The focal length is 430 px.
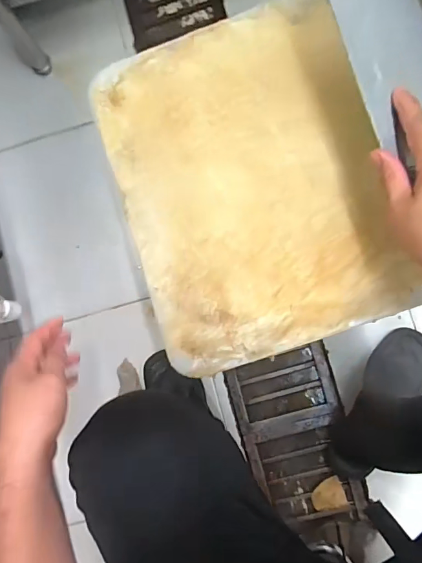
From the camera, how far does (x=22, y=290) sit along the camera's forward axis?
0.926 meters

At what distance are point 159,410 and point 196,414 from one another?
38 millimetres

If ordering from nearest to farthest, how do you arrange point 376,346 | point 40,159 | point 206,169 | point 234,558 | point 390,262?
point 234,558 < point 390,262 < point 206,169 < point 376,346 < point 40,159

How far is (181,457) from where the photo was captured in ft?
1.371

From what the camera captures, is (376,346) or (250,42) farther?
(376,346)

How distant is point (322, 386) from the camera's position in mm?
826

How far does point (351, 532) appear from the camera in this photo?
750 mm

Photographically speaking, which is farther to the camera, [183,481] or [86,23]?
[86,23]

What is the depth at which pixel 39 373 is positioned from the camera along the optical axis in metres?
0.432

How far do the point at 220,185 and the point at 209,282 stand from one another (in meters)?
0.115

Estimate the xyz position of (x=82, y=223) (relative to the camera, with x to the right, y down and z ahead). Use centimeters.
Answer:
(-27.1, -11.7, 94.1)

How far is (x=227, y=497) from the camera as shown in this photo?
41.1 cm

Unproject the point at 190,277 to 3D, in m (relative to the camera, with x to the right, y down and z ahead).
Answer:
(-0.023, -0.002, 0.500)

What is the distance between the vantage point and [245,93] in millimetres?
524

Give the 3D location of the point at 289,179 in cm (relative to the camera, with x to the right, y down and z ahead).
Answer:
(8.8, -11.2, 49.8)

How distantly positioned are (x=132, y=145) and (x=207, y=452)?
0.362 metres

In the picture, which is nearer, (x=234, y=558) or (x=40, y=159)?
(x=234, y=558)

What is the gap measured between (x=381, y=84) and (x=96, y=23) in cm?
79.0

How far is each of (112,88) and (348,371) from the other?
2.026ft

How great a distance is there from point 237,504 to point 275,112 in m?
0.427

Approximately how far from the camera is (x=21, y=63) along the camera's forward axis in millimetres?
958

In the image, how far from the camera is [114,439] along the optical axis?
0.405m

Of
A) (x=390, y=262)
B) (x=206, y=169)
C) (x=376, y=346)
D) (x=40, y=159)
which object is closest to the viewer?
(x=390, y=262)
